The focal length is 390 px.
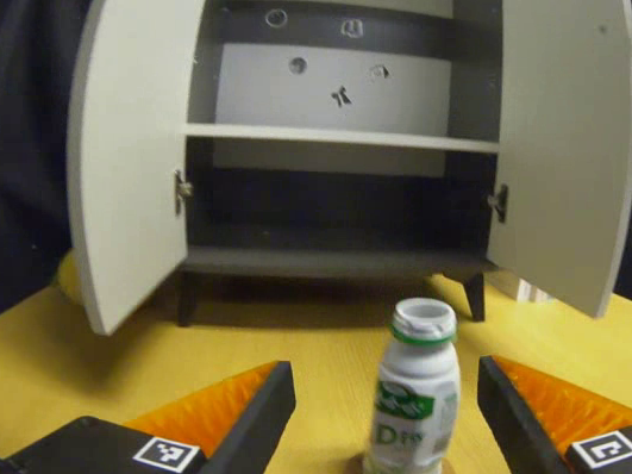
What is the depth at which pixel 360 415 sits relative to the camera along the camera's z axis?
389 millimetres

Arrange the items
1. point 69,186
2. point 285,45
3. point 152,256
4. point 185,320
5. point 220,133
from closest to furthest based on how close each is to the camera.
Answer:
1. point 69,186
2. point 152,256
3. point 220,133
4. point 185,320
5. point 285,45

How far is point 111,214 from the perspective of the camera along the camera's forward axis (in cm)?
30.3

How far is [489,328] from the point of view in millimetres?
563

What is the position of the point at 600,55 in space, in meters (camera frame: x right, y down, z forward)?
(0.297, -0.213, 0.275)

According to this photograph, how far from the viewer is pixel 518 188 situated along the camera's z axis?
1.538 ft

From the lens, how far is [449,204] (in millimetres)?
709

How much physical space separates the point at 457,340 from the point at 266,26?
0.763 meters

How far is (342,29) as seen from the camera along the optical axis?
2.266 feet

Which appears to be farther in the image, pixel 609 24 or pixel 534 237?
pixel 534 237

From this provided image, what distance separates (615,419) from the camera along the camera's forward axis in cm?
7.4

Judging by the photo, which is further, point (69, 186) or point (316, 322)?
point (316, 322)

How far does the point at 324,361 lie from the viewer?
500 mm

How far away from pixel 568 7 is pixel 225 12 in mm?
615

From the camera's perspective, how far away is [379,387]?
22.5cm

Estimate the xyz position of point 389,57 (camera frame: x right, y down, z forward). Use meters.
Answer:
(0.148, -0.433, 0.718)

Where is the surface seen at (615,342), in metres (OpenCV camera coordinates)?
(0.471, 0.221, 0.459)

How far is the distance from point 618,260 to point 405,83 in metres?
0.610

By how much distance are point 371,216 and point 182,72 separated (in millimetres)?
508

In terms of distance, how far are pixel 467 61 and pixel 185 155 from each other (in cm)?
56.7

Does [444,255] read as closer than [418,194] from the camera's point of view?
Yes

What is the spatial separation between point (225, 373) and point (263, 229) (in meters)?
0.338

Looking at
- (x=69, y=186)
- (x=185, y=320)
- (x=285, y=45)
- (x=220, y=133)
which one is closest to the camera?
(x=69, y=186)
